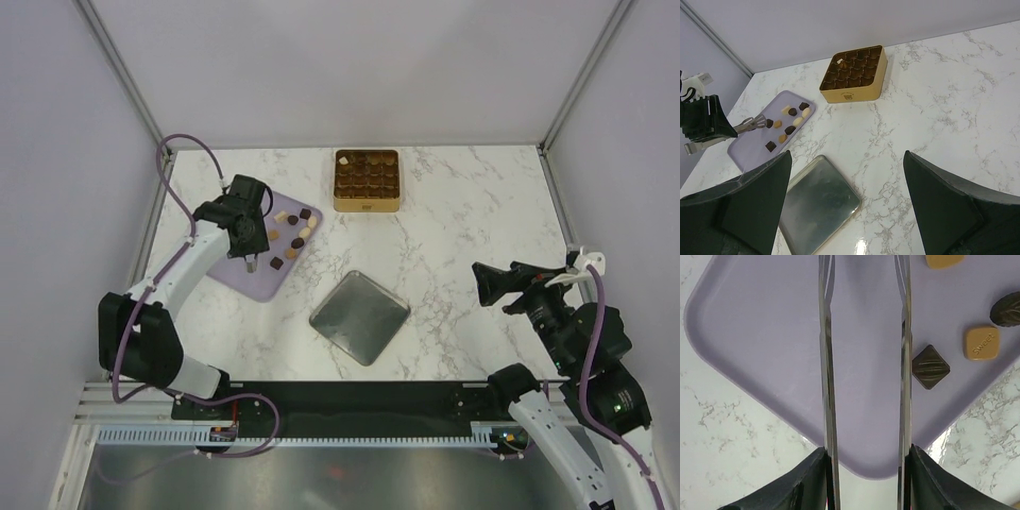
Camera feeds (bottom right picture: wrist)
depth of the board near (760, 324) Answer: ~23.9 cm
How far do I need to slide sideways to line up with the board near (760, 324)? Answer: Left 8.7 cm
